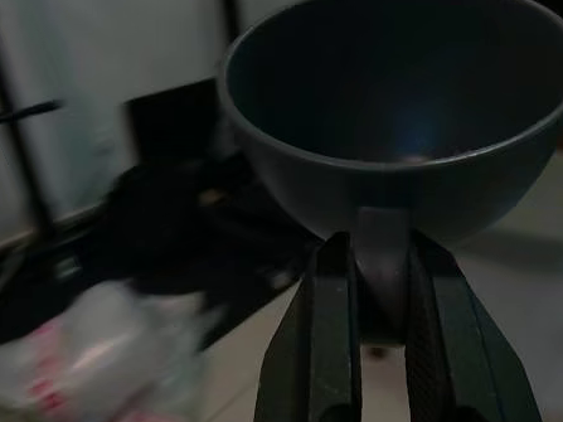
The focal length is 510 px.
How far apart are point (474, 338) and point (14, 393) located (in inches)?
40.12

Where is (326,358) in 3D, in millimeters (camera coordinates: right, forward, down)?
(6, 71, 20)

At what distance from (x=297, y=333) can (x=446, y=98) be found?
11.5 cm

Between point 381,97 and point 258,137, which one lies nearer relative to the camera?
point 258,137

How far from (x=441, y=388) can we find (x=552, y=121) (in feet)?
0.198

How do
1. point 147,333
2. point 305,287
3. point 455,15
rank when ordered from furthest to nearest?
point 147,333, point 455,15, point 305,287

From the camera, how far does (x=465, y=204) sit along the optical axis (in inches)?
4.05

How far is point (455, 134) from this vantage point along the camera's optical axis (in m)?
0.165

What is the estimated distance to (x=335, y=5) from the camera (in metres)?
0.157

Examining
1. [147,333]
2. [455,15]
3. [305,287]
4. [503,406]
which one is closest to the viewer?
[503,406]

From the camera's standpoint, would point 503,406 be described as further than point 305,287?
No

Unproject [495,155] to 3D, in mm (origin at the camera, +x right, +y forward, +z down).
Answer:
(41, 95, -11)

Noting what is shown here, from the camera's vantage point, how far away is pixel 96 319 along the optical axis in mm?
1008

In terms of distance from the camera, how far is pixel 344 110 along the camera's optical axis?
0.570 ft

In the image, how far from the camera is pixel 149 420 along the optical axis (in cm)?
100.9

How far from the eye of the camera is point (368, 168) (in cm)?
9.8

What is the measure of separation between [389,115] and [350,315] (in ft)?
0.364

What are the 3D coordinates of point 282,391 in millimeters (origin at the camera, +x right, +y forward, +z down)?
(0, 72, 25)

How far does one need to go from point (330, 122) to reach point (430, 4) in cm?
4.9

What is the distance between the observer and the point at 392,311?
0.302 feet

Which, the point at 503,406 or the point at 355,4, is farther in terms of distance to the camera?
the point at 355,4

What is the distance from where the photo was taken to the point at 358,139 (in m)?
0.176

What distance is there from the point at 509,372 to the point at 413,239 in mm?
33
